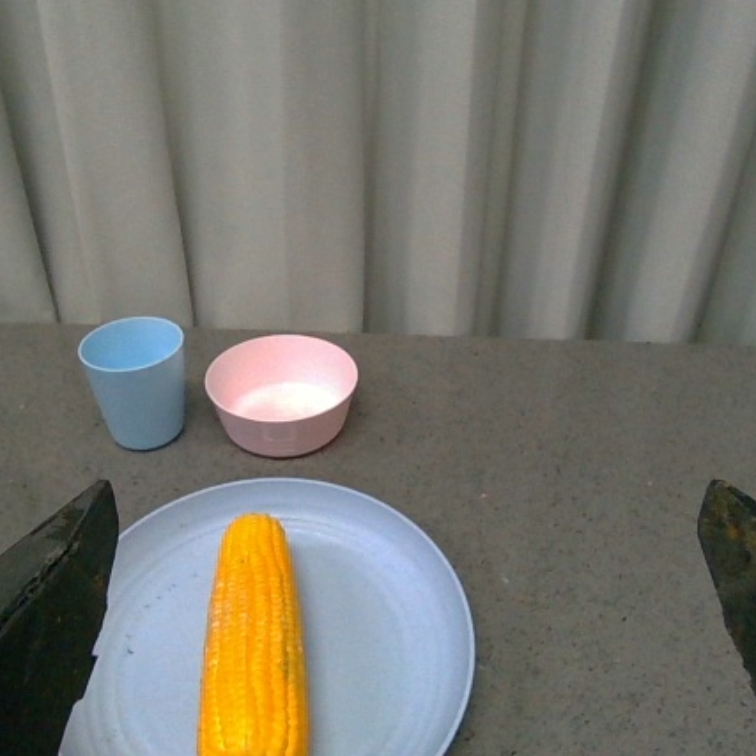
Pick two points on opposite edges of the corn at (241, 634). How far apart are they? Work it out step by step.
Actual size: about 4.7 cm
Endpoints: (208, 634), (301, 634)
Size in the image = 301 - 208 = 93 px
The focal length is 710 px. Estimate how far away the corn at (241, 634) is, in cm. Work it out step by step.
Distance from the camera = focal length * actual size / size in the image = 710 * 4.7 / 93 = 35.9 cm
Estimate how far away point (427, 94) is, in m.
0.591
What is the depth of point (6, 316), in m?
0.726
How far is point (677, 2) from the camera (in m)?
0.570
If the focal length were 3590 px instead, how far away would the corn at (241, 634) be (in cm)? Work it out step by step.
Distance from the camera = focal length * actual size / size in the image = 3590 * 4.7 / 93 = 181.4 cm
